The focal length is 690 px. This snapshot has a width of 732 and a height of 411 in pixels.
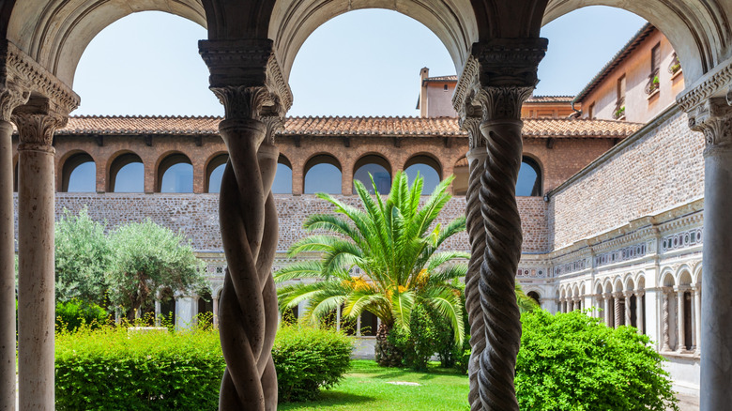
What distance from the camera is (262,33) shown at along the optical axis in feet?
12.7

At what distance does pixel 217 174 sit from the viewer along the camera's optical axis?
76.1ft

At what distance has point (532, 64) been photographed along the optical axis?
154 inches

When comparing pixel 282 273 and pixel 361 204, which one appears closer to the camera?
pixel 282 273

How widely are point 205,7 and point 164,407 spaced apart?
703cm

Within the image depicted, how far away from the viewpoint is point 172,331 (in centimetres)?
1072

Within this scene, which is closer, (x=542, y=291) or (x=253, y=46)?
(x=253, y=46)

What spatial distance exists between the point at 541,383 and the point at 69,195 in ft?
62.6

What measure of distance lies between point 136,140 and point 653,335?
1645 centimetres

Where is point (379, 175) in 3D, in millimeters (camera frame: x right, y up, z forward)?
(461, 1002, 23375)

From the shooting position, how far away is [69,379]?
888 centimetres

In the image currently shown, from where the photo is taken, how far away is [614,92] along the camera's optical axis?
26.0m

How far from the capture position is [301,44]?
521 centimetres

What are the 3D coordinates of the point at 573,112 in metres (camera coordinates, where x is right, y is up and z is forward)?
(10.54, 4.73, 34.94)

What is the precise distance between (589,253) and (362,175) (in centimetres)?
840

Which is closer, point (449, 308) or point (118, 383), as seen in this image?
point (118, 383)

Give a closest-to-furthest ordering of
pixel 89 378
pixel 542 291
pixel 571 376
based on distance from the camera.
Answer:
pixel 571 376 → pixel 89 378 → pixel 542 291

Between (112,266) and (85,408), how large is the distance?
10.5 metres

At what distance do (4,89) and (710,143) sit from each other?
14.5 ft

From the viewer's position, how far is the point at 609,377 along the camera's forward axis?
6.98 meters

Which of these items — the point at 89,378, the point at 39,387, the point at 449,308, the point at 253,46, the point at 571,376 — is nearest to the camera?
the point at 253,46

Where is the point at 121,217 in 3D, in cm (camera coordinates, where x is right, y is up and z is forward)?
(-798, -38, 2252)

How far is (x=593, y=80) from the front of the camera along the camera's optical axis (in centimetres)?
2720
